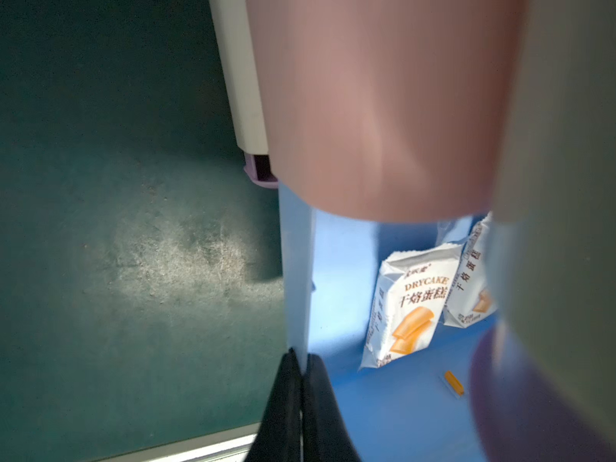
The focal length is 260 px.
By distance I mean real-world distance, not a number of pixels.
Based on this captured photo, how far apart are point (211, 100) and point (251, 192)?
0.056 meters

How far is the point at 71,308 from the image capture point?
0.519ft

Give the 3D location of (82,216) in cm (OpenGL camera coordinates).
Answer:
(-12.9, 0.8, -14.5)

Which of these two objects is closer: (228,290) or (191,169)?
(191,169)

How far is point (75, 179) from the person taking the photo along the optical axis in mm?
138

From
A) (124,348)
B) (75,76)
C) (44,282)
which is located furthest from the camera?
(124,348)

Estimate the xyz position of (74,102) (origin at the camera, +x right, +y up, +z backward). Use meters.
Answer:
(-0.119, 0.061, -0.128)

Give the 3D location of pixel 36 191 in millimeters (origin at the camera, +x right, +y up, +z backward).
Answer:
(-144, 20, -134)

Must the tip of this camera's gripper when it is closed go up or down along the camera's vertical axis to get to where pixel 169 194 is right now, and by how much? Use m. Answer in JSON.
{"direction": "up", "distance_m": 0.070}

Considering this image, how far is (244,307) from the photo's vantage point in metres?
0.201

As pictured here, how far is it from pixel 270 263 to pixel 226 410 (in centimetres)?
13.5

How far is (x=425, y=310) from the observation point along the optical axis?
0.540 ft

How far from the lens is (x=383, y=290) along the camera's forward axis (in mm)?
147

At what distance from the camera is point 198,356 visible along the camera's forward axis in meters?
0.201

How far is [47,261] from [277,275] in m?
0.138

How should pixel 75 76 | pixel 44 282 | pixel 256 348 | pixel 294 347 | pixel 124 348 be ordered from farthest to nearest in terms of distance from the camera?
pixel 256 348 → pixel 124 348 → pixel 44 282 → pixel 75 76 → pixel 294 347

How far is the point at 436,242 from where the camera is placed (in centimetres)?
16.3

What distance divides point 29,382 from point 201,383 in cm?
10.6

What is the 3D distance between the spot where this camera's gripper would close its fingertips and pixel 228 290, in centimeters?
11.1

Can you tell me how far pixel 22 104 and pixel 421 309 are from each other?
0.237 metres

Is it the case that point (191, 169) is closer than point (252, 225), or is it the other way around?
point (191, 169)

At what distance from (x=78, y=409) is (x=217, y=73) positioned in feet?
0.762

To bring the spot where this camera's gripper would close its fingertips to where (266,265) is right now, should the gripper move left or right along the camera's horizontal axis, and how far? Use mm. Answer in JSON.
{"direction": "left", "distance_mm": 30}

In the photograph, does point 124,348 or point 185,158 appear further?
point 124,348

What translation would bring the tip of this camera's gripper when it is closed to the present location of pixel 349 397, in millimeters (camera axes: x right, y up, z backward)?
(27, -49, -69)

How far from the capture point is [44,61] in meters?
0.119

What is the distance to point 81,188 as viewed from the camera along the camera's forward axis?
140mm
